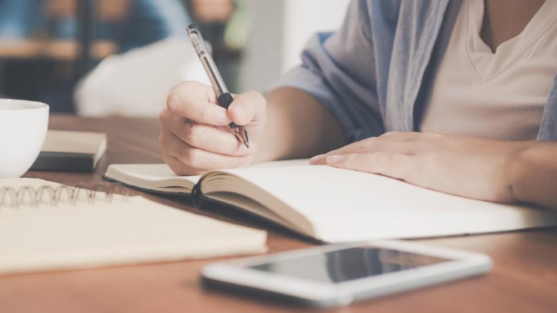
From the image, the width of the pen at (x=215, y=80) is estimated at 9 millimetres.
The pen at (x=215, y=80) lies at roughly 913 millimetres from the camera.
